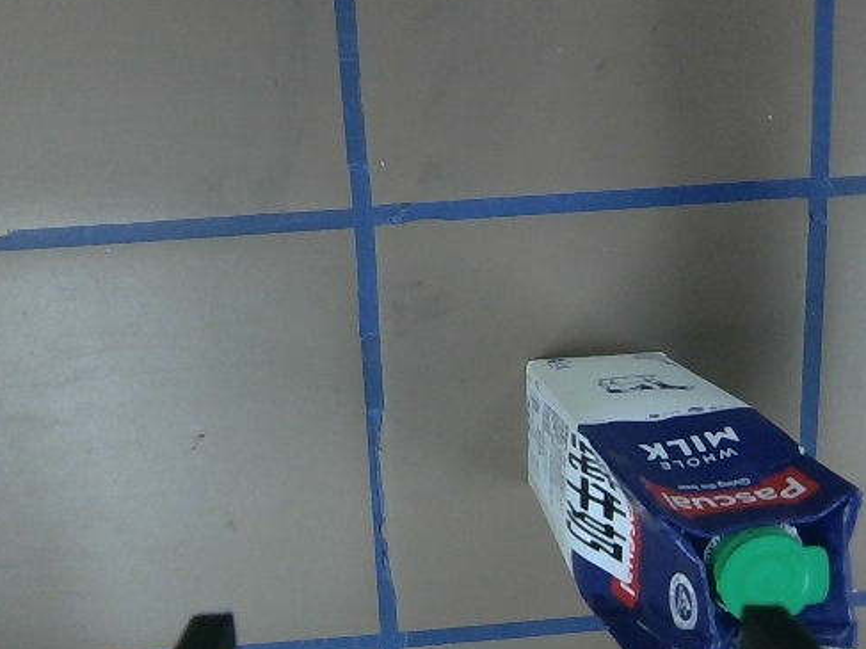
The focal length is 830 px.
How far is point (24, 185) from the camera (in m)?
0.407
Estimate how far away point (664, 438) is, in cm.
32.2
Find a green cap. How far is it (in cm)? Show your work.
Location: (763, 568)
Edge pixels: (713, 574), (827, 567)
Span in the image = √((827 − 713)² + (574 − 567)²) = 114 px
Actual span ≈ 3.6 cm
Distance = focal length × actual span ÷ span in the image = 830 × 3.6 ÷ 114 = 26.2 cm
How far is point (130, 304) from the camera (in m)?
0.422
